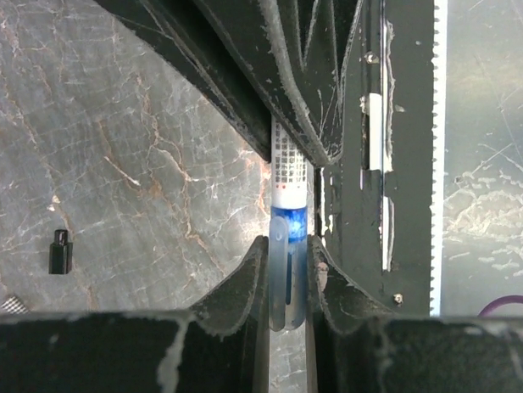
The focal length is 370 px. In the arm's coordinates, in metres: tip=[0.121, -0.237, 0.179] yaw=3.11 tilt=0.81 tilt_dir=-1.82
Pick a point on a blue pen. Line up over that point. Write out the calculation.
Blue pen: at (288, 221)
Spot straight below the gripper: (245, 199)
Error right in the image ~ -0.007 m, ignoring height (the point only appears right of the landing spot because of the viewpoint)
Error up in the image ~ 0.015 m, ignoring height (the point only appears below the landing spot because of the viewpoint)
Image right, in the arm's axes = (cos(yaw), sin(yaw)) = (cos(3.11), sin(3.11)) = (-1.000, 0.032)
Image up, in the arm's axes = (-sin(yaw), cos(yaw)) = (-0.032, -1.000)
Move = error right * image right + error up * image up = -0.007 * (-1.000, 0.032) + 0.015 * (-0.032, -1.000) = (0.007, -0.015) m
Goal = tip + move = (0.121, -0.237) + (0.007, -0.015) = (0.128, -0.252) m
Distance to move = sqrt(0.007**2 + (-0.015)**2) = 0.017 m
Lined up before the move (within 0.02 m)? 0.017 < 0.02, so yes
